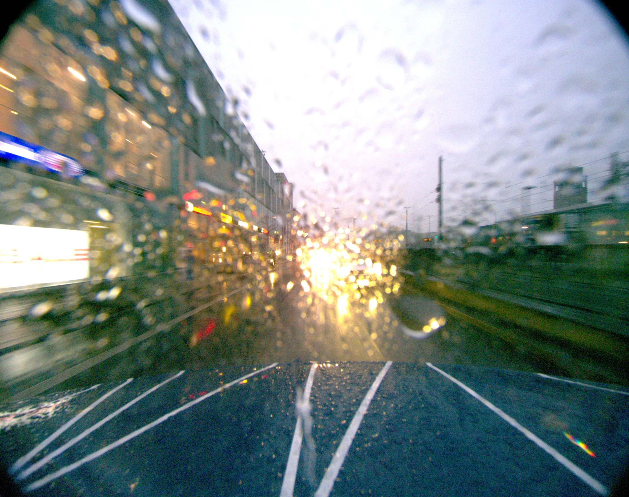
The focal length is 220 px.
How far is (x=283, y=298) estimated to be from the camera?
7.70m

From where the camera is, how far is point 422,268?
7654 millimetres

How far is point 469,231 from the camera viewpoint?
699 inches

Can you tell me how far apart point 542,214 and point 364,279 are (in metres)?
54.7

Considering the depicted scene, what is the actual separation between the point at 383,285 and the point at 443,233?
13678 mm

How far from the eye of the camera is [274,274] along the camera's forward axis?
1881 centimetres

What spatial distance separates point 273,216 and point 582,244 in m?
40.5

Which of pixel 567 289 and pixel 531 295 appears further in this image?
pixel 531 295

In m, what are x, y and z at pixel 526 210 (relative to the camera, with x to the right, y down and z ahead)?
(12.29, -2.35, 12.89)

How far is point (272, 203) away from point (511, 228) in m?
36.5

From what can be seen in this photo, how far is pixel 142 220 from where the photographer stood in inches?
604

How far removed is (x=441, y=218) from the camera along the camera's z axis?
20.2 metres

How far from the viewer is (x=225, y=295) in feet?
28.0

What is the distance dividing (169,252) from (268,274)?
489 inches

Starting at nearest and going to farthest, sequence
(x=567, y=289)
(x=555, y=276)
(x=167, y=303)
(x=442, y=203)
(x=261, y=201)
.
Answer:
(x=167, y=303) → (x=567, y=289) → (x=555, y=276) → (x=442, y=203) → (x=261, y=201)

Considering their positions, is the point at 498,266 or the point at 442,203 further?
the point at 442,203

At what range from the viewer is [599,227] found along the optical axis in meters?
9.35

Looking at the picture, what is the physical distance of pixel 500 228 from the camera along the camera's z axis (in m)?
14.6

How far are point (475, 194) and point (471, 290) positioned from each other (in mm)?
6816

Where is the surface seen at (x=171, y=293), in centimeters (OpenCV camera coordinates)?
(-578, 170, 885)

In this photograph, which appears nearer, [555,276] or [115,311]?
[115,311]

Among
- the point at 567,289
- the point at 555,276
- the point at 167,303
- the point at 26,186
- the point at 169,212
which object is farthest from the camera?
the point at 169,212

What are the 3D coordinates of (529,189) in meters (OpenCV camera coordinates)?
(12.28, -3.50, 12.72)
